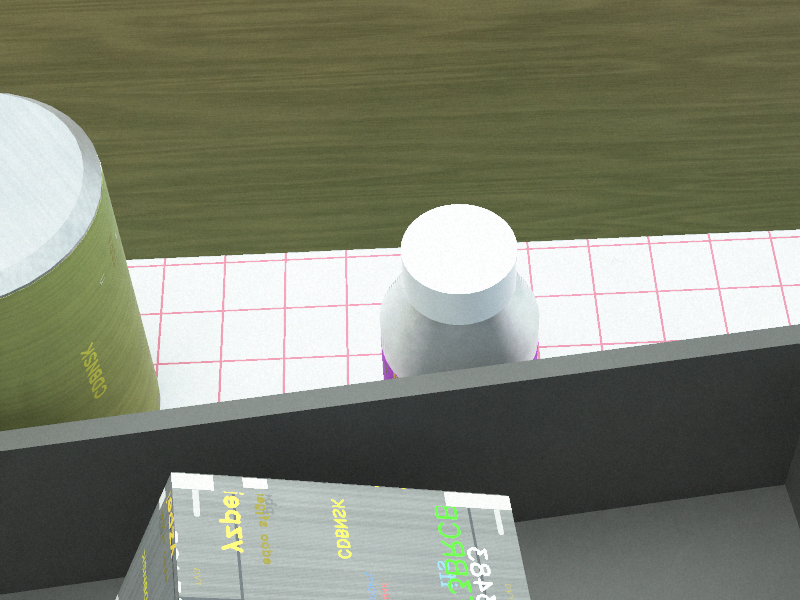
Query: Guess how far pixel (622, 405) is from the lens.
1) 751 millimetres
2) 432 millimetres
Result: 2) 432 millimetres
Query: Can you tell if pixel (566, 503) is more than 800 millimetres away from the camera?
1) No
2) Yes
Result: 1) No
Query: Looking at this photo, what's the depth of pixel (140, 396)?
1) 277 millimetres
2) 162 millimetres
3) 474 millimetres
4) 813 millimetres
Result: 3) 474 millimetres
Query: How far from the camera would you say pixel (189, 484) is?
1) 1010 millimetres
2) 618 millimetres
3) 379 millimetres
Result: 3) 379 millimetres
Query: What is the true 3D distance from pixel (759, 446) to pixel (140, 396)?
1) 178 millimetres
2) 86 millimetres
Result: 1) 178 millimetres
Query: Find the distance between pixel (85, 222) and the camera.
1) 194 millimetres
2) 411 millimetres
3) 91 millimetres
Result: 2) 411 millimetres
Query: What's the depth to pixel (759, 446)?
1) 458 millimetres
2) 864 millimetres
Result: 1) 458 millimetres
